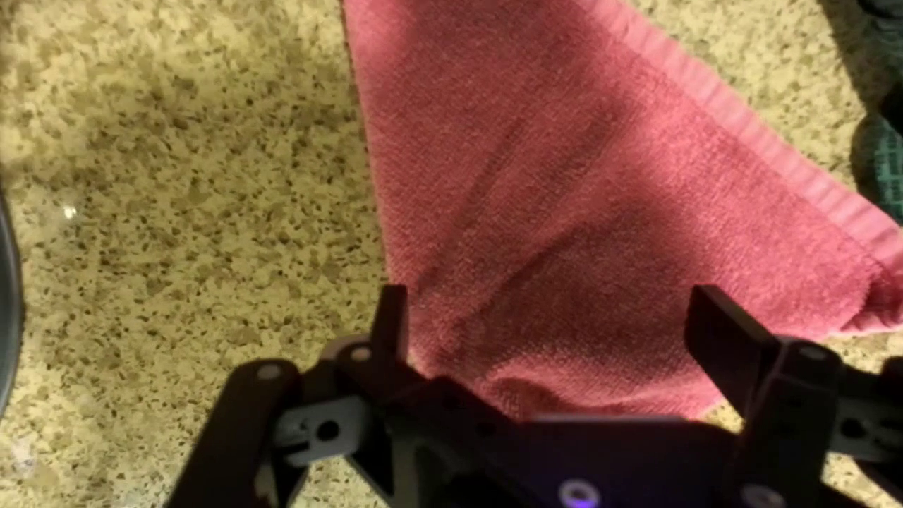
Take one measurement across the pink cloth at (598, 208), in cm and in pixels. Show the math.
Real size ≈ 18.9 cm
Endpoints: (379, 208), (874, 208)
Size in pixels = 874 − 379 = 495 px
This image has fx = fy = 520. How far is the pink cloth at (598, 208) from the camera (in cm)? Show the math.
Depth = focal length × real size / size in pixels = 520 × 18.9 / 495 = 19.9 cm
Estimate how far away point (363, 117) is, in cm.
18.1
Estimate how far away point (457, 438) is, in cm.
8.3
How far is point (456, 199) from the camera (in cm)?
18.7
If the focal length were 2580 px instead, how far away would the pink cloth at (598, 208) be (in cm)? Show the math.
Depth = focal length × real size / size in pixels = 2580 × 18.9 / 495 = 98.5 cm
